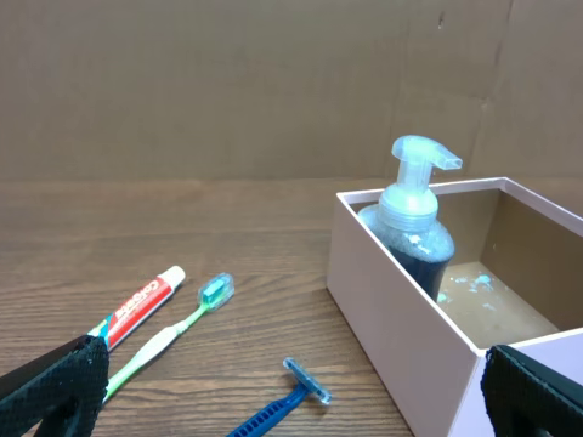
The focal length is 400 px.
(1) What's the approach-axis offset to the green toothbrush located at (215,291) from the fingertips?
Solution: Around 21.6 centimeters to go.
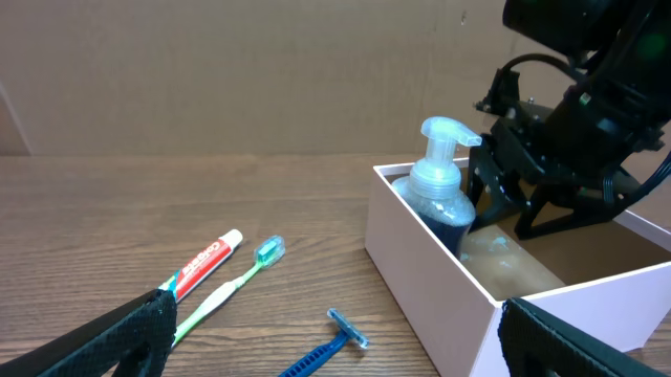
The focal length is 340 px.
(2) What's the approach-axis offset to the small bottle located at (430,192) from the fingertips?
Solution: Around 18.2 centimeters to go.
